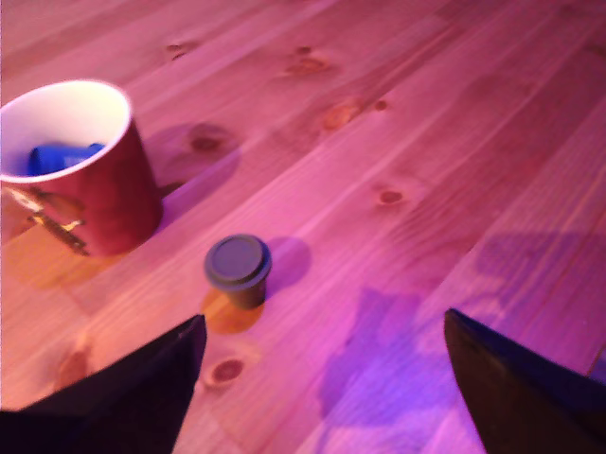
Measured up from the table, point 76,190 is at sixty-eight millimetres.
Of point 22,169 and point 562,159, point 562,159 is lower.
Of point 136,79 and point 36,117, point 36,117 is higher.
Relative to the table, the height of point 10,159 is sixty-two millimetres.
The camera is two hundred thirty millimetres above the table.
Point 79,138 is forty-six millimetres above the table.
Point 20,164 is fifty-five millimetres above the table.
